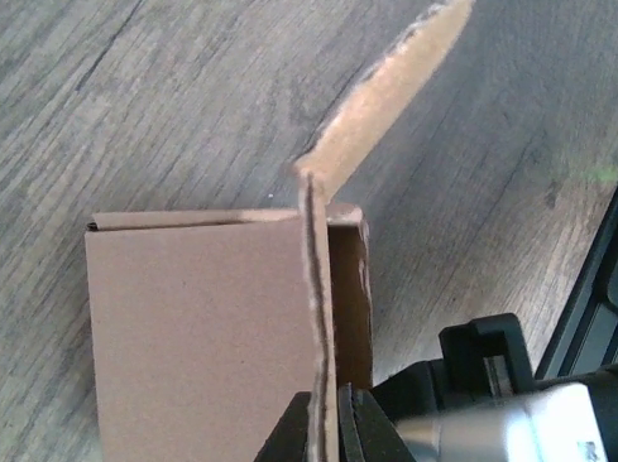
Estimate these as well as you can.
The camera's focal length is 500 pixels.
Q1. dist the point at (310,65) to the point at (303,3)? [mm] Tell me briefly.
A1. Just about 34 mm.

Q2. Q: distance between the point at (108,54) and the point at (611,437)? [mm] Tell me briefly.
A2. I get 250 mm.

Q3. What's the camera's distance to the point at (310,65)? [mm] Tell me briefly.
A3. Looks like 266 mm.

Q4. Let me know the depth of the point at (497,331). [mm] Tell me briefly.
A4. Close to 145 mm.

Q5. What's the depth of the point at (502,0) in this frame? [mm] Tell me briefly.
A5. Close to 308 mm.

Q6. how far away is the point at (108,54) from the camera in this shot
[mm] Tell me briefly.
A6. 236 mm or so.

Q7. Can you tell how far the point at (186,11) is from the camera? [mm] Tell me briefly.
A7. Its depth is about 248 mm.

